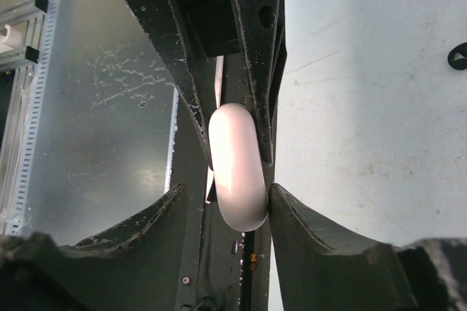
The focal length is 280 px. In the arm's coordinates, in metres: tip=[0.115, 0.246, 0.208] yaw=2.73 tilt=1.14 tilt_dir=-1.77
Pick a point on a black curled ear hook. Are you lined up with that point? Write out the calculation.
Black curled ear hook: pixel (462, 54)
Going straight down, the gripper lands at: (226, 189)
Gap right in the image ≈ 0.175 m
Gap up in the image ≈ 0.144 m
Image right, in the arm's axes = (cos(yaw), sin(yaw)) = (cos(2.73), sin(2.73)) = (-0.916, 0.400)
Image up, in the arm's axes = (-sin(yaw), cos(yaw)) = (-0.400, -0.916)
Move = gap right · image right + gap up · image up = 0.175 · (-0.916, 0.400) + 0.144 · (-0.400, -0.916) = (-0.218, -0.062) m
Goal = tip + move = (0.115, 0.246) + (-0.218, -0.062) = (-0.103, 0.184) m
Length of the move = √((-0.218)² + (-0.062)²) = 0.227 m
Lined up (within 0.02 m)? 0.227 ≥ 0.02, so no
